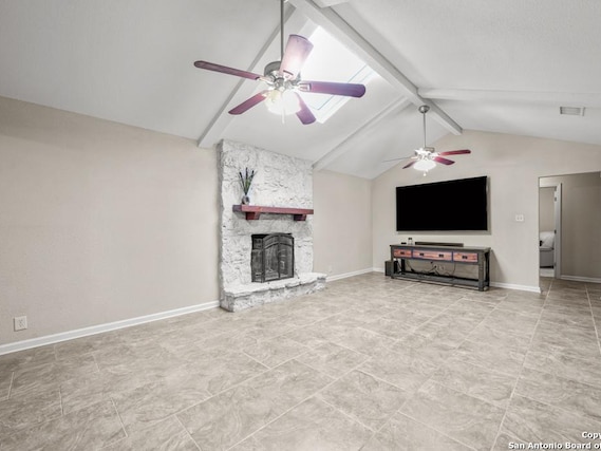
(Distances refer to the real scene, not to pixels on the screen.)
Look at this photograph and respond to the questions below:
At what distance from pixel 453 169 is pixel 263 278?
4.55 meters

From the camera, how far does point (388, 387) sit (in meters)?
2.05

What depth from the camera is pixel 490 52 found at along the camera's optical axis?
247 centimetres

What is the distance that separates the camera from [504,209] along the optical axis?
515 centimetres

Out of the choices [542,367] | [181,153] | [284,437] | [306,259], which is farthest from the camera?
[306,259]

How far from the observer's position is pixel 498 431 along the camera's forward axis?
1572 millimetres

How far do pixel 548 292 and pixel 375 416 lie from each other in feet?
16.4

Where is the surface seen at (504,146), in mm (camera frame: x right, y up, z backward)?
(3889, 1509, -5096)

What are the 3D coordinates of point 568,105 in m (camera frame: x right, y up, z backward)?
(2.96, 1.33, -2.92)

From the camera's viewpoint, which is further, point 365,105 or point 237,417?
point 365,105

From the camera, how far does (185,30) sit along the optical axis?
258 cm

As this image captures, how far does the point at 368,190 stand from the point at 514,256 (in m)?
3.45

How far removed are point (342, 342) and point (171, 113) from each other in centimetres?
339

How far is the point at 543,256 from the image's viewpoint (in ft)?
22.2

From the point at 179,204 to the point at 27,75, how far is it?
1880 millimetres

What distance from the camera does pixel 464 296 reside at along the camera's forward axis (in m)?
4.59

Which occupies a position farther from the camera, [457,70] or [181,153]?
[181,153]

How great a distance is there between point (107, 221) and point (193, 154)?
1435 mm

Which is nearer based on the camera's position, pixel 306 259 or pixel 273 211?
pixel 273 211

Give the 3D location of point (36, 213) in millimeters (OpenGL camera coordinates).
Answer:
(-2738, 121, -3022)

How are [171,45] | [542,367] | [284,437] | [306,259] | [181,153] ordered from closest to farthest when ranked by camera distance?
[284,437] → [542,367] → [171,45] → [181,153] → [306,259]

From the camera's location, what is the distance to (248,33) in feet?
8.83

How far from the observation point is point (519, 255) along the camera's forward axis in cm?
497
